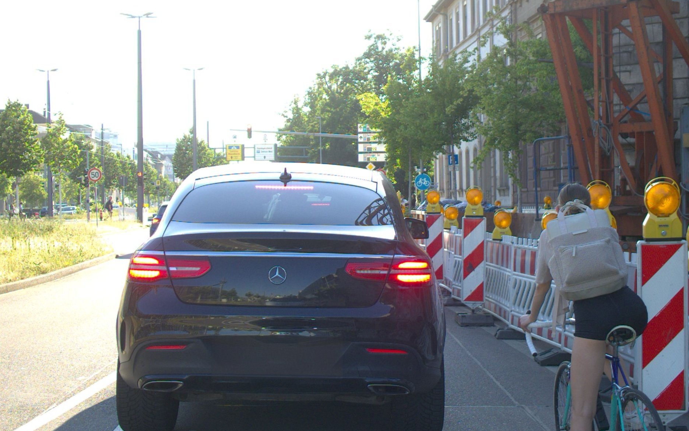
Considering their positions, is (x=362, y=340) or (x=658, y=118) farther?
(x=658, y=118)

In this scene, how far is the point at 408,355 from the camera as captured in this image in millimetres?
7005

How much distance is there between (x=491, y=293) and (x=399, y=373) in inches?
336

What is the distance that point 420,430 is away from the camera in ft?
25.4

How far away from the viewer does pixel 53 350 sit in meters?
12.2

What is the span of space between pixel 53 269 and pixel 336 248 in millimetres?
16841

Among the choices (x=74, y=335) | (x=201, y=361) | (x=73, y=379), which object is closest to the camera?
(x=201, y=361)

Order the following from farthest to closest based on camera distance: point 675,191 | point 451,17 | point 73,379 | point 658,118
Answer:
point 451,17 > point 675,191 > point 658,118 > point 73,379

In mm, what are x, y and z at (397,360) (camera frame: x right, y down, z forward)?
(298, 800, 7042)

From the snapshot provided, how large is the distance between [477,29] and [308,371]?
5824 centimetres

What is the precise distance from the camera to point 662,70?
48.3 feet

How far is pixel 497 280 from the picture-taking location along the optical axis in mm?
15543

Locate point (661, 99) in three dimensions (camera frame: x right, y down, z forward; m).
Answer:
(3.74, -1.36, 14.92)

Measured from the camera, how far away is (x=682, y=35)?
15.2 metres

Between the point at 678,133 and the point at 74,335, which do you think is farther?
the point at 678,133

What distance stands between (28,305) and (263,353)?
35.8 feet

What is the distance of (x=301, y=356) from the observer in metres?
6.96

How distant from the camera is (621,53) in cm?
1561

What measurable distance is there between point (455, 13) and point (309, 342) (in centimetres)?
6396

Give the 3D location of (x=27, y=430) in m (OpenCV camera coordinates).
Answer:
(-2.07, 1.39, 8.23)

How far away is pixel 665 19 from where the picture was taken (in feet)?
51.7

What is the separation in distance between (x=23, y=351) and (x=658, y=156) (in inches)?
322
